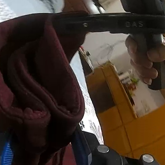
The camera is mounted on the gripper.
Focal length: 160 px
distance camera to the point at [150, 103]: 2.58 meters.
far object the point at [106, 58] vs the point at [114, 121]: The point at [106, 58].
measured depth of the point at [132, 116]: 1.97 meters.
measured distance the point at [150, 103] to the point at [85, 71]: 1.31 meters.
